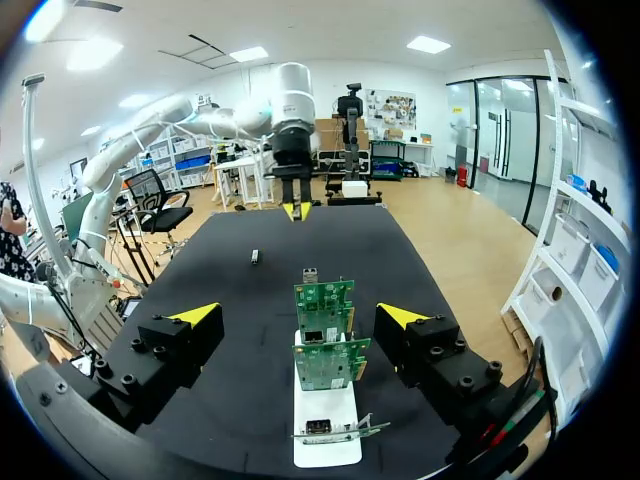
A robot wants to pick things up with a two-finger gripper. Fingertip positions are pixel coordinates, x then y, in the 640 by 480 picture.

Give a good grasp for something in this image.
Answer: [[310, 338], [355, 381]]

